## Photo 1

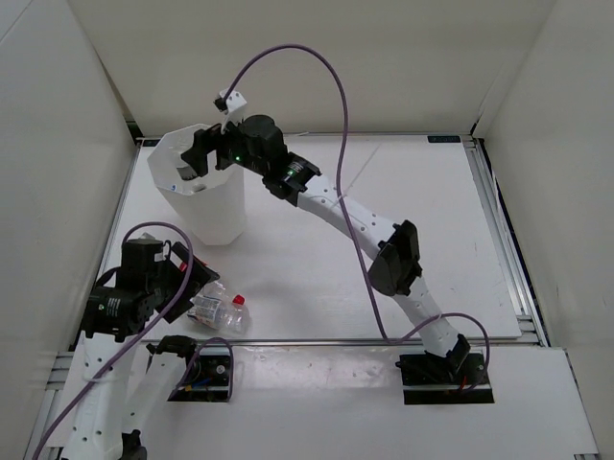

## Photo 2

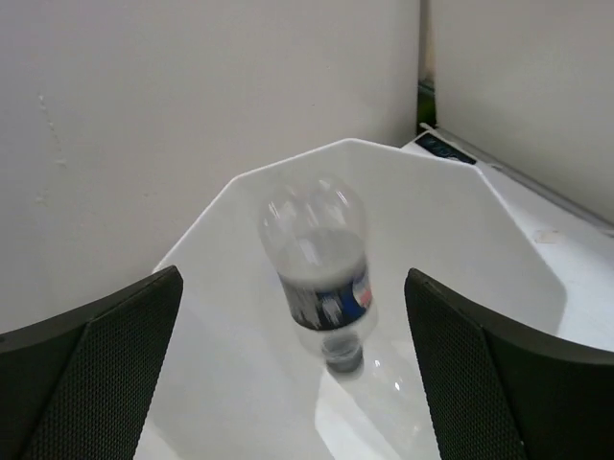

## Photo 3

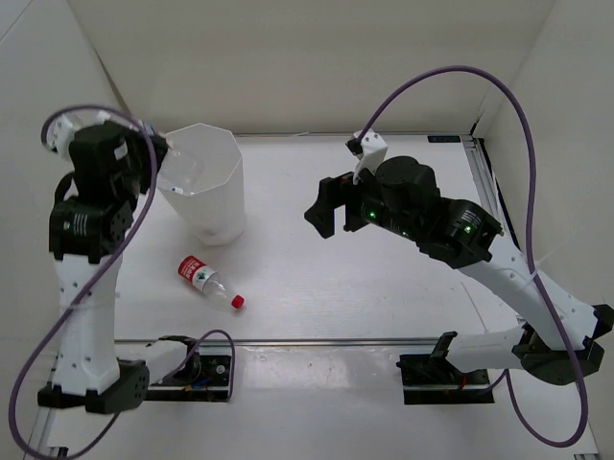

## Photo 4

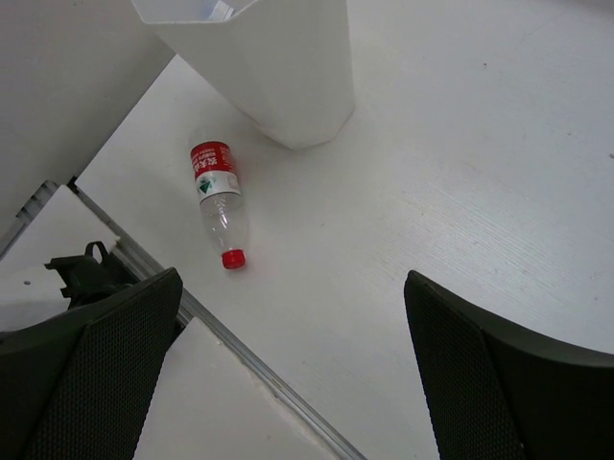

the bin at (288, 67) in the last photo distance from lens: 388 millimetres.
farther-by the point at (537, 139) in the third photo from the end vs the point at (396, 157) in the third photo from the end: 255 millimetres.
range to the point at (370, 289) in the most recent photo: 500 millimetres.
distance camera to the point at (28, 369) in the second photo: 70 millimetres.
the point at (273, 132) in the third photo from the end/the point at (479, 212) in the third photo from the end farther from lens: The point at (273, 132) in the third photo from the end.
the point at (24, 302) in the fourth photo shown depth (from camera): 413 millimetres.
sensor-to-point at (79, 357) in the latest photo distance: 85 millimetres.
